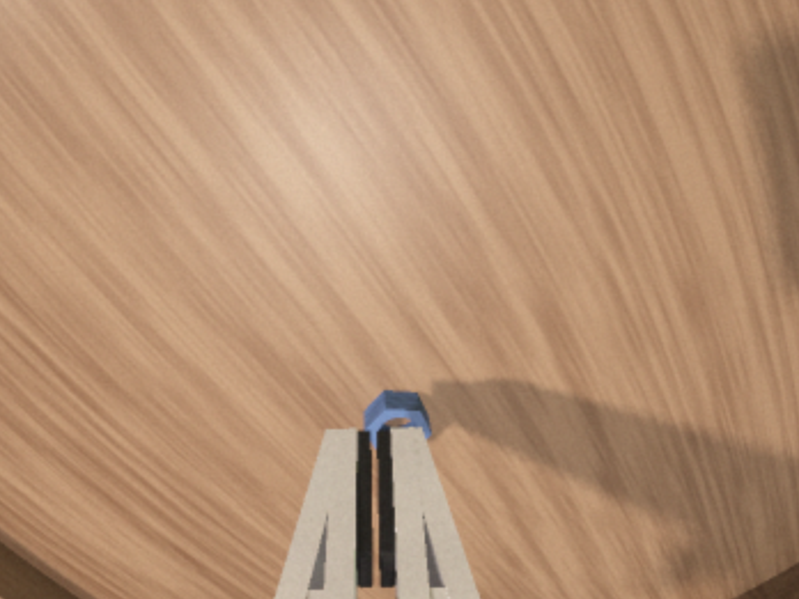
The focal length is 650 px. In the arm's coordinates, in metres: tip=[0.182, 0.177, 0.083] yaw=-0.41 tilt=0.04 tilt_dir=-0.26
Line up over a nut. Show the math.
Nut: pixel (396, 407)
Going straight down, the gripper lands at: (368, 362)
Error right in the image ~ 0.005 m
Error up in the image ~ -0.006 m
Image right, in the arm's axes = (cos(yaw), sin(yaw)) = (cos(-0.41), sin(-0.41)) = (0.917, -0.399)
Image up, in the arm's axes = (-sin(yaw), cos(yaw)) = (0.399, 0.917)
Move = error right * image right + error up * image up = 0.005 * (0.917, -0.399) + (-0.006) * (0.399, 0.917) = (0.002, -0.007) m
New position = tip + move = (0.182, 0.177) + (0.002, -0.007) = (0.184, 0.170) m
Distance to move = sqrt(0.002**2 + (-0.007)**2) = 0.007 m
Already lined up (within 0.02 m)? 0.007 < 0.02, so yes
